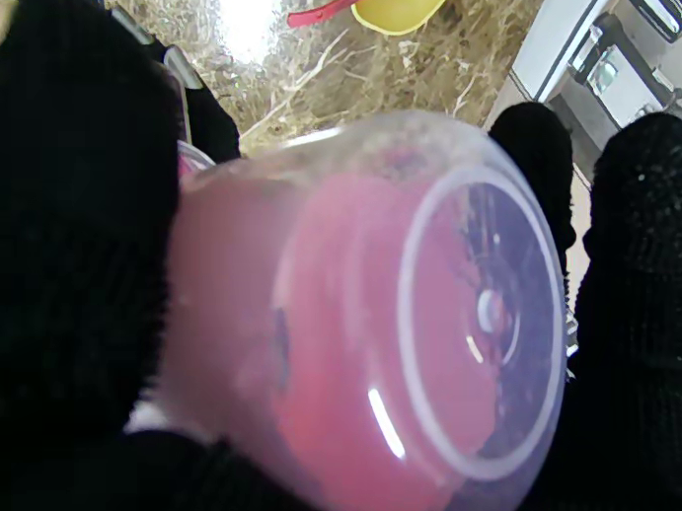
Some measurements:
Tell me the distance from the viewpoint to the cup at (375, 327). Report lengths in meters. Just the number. 0.07
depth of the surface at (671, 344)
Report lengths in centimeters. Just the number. 10
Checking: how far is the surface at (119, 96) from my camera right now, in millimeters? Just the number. 67
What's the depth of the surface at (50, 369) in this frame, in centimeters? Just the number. 6
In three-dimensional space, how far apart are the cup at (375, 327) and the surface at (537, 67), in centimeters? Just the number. 80
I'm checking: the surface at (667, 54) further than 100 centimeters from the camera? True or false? False
